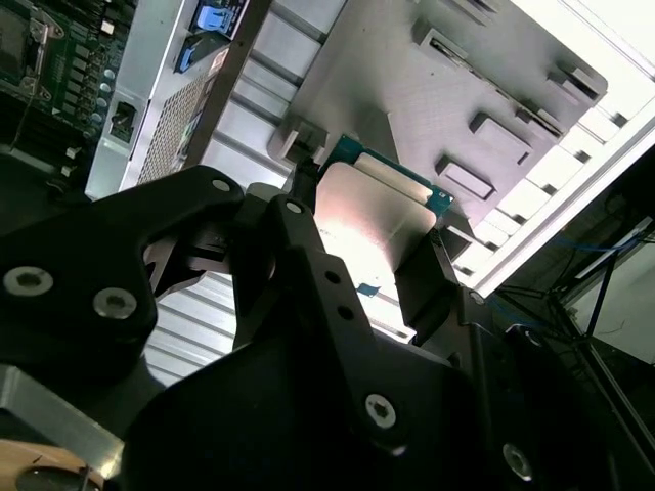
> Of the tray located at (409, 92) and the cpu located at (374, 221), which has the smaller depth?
the cpu
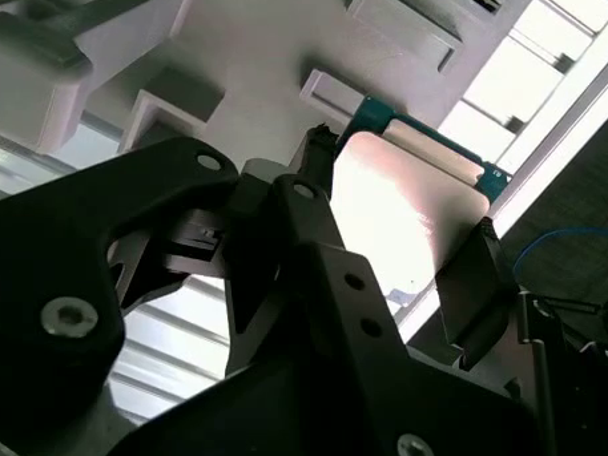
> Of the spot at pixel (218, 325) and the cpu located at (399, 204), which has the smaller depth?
the cpu located at (399, 204)
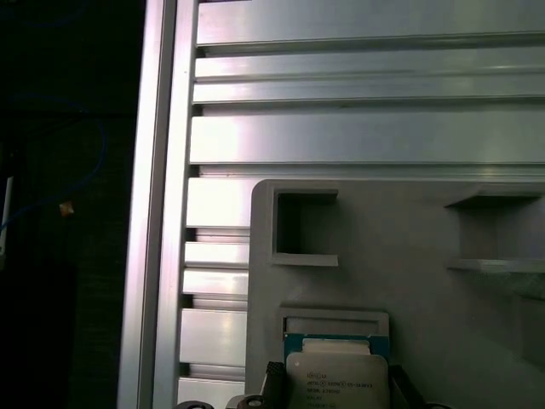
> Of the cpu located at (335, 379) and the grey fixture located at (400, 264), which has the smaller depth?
the cpu
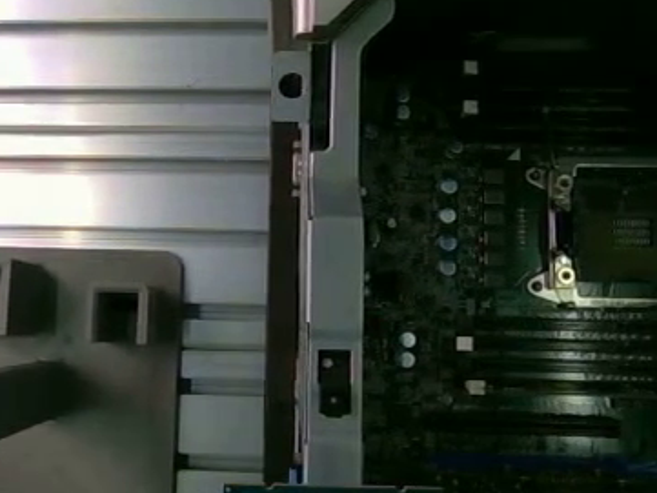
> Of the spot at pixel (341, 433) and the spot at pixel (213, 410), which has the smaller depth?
the spot at pixel (341, 433)
